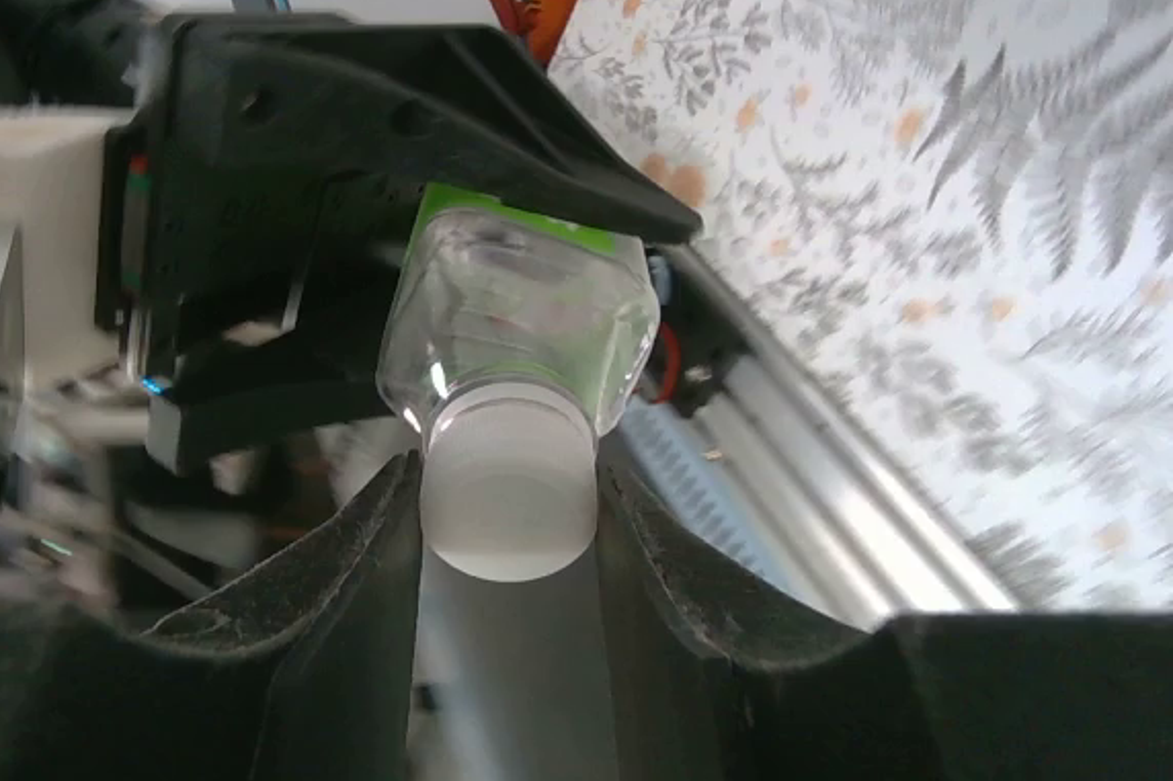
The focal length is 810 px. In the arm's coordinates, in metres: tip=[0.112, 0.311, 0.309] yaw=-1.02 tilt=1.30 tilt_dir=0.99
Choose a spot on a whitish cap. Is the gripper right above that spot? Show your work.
Whitish cap: at (505, 490)
Going straight down, the gripper lands at: (1169, 500)
Gap right in the image ~ 0.009 m (as if seen from straight overhead; perspective puts the point's pixel left of the landing spot)
Gap up in the image ~ -0.004 m
Image right, in the arm's axes = (cos(yaw), sin(yaw)) = (cos(-1.02), sin(-1.02)) = (0.523, -0.852)
Image up, in the arm's axes = (-sin(yaw), cos(yaw)) = (0.852, 0.523)
Move = gap right * image right + gap up * image up = 0.009 * (0.523, -0.852) + (-0.004) * (0.852, 0.523) = (0.001, -0.010) m
Target = tip + move = (0.112, 0.311) + (0.001, -0.010) = (0.113, 0.301) m
Length of the move = sqrt(0.001**2 + (-0.010)**2) = 0.010 m
Lined up (within 0.02 m)? 0.010 < 0.02, so yes
